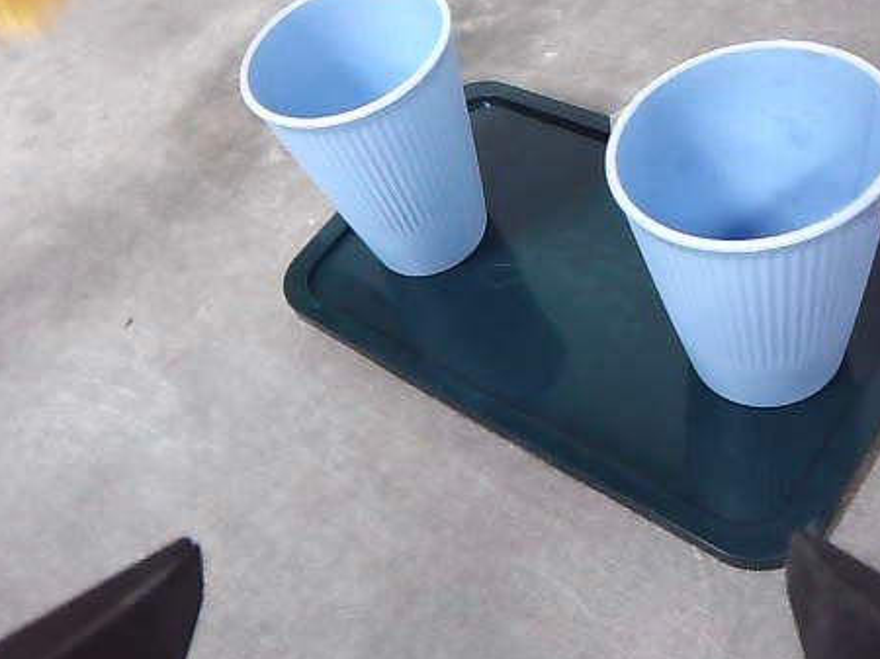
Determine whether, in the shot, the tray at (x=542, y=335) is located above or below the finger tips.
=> above
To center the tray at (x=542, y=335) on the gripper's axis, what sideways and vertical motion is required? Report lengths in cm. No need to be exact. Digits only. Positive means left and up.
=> (-2, -6)
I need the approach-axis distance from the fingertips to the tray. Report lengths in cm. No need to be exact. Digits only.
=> 25
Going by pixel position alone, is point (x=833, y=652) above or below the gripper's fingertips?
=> below
